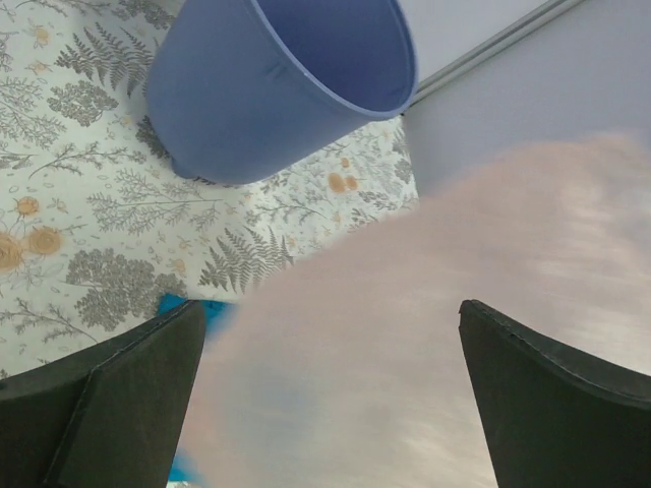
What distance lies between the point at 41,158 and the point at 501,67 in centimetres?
82.1

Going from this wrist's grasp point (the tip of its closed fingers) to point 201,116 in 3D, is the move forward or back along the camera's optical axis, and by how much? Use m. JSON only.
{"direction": "forward", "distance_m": 0.314}

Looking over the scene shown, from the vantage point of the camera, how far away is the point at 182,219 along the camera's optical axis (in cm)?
55.9

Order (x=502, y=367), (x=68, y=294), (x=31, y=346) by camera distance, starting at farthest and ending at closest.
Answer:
(x=68, y=294)
(x=31, y=346)
(x=502, y=367)

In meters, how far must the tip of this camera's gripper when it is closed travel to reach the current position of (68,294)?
0.404

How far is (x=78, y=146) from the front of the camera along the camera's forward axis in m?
0.498

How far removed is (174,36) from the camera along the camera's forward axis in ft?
1.507

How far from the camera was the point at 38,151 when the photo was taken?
470 mm

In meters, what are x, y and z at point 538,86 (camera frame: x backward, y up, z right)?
(-0.823, 0.302, 0.410)

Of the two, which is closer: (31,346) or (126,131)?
(31,346)

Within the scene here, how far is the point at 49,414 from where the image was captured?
70 mm

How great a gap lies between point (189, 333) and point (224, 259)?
459 millimetres

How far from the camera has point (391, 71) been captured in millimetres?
515

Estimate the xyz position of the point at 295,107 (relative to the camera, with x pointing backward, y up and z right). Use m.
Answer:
(-0.404, 0.126, -0.027)

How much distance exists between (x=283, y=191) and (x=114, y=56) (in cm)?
28.3

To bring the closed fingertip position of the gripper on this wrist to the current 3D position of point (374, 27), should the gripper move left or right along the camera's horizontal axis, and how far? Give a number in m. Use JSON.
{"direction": "right", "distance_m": 0.057}

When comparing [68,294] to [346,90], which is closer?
[68,294]

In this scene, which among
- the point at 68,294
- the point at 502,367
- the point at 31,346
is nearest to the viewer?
the point at 502,367

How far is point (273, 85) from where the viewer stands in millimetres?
390

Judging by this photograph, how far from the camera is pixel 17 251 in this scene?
17.03 inches

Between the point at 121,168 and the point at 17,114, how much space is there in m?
0.110

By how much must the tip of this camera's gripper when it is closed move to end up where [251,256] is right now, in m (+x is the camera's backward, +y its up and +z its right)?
(-0.464, 0.003, -0.105)

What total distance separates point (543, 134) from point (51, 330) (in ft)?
2.747

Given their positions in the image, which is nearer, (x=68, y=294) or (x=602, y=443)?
(x=602, y=443)

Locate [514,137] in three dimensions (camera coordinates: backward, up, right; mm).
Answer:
(-858, 212, 377)

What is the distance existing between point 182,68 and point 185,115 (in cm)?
4.9

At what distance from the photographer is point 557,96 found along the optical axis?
2.620ft
